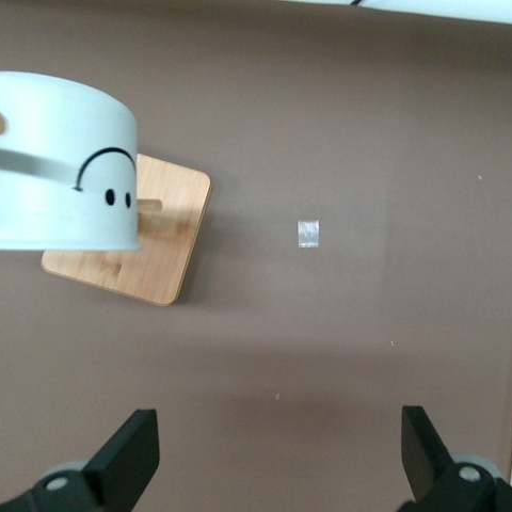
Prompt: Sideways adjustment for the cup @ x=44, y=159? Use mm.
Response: 121 to the left

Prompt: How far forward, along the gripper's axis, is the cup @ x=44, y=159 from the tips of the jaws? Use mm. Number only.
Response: 48

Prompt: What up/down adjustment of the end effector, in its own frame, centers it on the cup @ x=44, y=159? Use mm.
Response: 109 up

